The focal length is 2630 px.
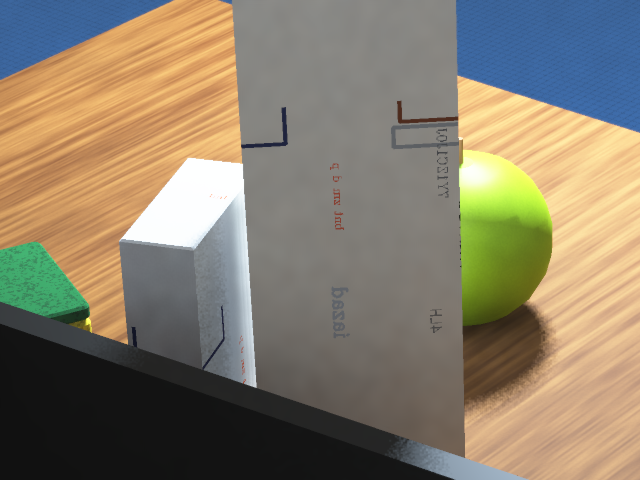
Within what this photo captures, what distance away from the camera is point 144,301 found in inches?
36.24

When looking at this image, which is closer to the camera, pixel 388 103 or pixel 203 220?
pixel 388 103

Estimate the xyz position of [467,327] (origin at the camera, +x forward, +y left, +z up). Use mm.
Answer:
(1022, -57, -34)

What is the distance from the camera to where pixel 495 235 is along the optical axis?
98.5cm

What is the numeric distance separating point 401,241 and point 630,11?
214.6 cm

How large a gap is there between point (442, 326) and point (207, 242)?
0.089 m

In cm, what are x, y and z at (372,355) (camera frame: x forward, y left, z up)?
(89.6, -1.8, -3.9)

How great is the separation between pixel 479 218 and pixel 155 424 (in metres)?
0.180

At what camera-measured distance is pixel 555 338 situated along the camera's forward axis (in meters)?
1.011

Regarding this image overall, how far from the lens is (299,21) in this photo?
0.837m

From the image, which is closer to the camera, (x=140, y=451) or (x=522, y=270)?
(x=140, y=451)

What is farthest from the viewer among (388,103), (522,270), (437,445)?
(522,270)

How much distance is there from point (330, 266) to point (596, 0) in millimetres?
2175

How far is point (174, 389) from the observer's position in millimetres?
850

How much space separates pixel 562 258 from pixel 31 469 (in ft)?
0.861

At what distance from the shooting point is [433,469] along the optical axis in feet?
2.618

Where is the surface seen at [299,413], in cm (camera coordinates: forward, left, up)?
(83.0, 0.6, -5.5)

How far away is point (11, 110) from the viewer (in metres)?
1.215

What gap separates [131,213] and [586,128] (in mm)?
210

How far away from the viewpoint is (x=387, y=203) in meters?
0.869

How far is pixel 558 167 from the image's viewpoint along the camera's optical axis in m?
1.140

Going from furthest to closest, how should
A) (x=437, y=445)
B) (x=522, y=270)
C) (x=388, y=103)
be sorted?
(x=522, y=270) > (x=437, y=445) > (x=388, y=103)

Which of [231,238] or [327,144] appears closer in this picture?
[327,144]
